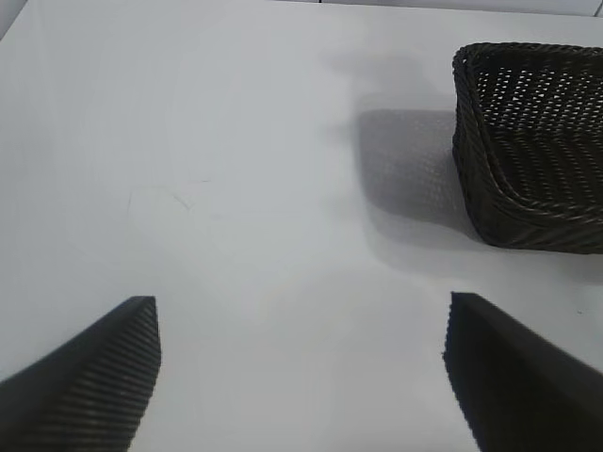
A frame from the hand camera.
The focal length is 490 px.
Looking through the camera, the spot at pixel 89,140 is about 477 mm away.
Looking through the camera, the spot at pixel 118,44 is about 576 mm away.
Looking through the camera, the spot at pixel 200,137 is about 491 mm away.
